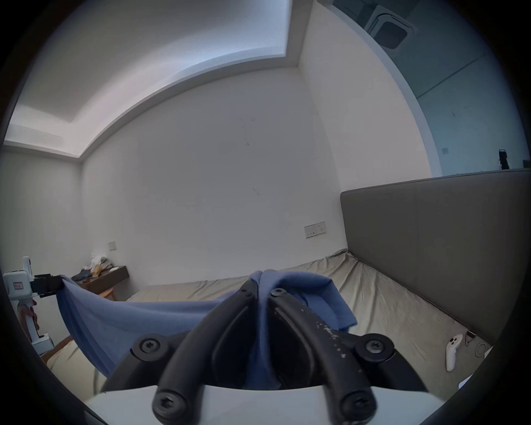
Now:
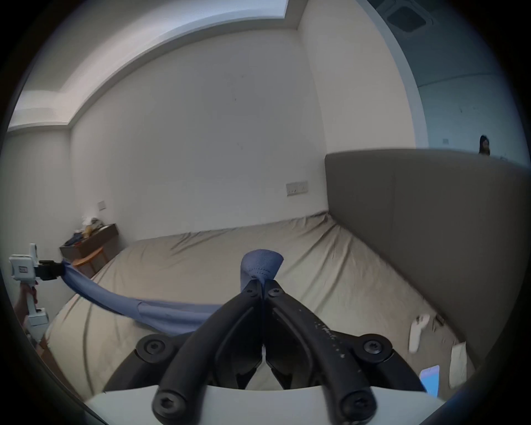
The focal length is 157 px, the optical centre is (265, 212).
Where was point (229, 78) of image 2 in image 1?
[239, 122]
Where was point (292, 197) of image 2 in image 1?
[311, 239]
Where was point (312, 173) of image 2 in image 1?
[328, 213]
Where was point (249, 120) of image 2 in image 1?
[263, 164]
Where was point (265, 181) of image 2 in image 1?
[283, 226]
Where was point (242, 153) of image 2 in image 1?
[258, 199]
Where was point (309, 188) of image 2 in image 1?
[327, 228]
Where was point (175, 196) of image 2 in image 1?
[190, 243]
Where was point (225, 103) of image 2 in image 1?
[237, 148]
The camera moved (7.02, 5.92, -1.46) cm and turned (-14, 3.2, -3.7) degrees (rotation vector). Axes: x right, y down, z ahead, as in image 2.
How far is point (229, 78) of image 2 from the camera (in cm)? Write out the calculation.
Same point in image 1: (239, 122)
Lens distortion: too large to triangulate
Depth by eye ≈ 94.0 cm
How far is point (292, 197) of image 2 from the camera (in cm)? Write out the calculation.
Same point in image 1: (311, 239)
Lens distortion: small
Without the rotation = (311, 239) rotated by (14, -3.2, 3.7) degrees = (300, 203)
Shift in x = 300 − 292 = 8 px, too small to triangulate
Depth by eye ≈ 124.4 cm
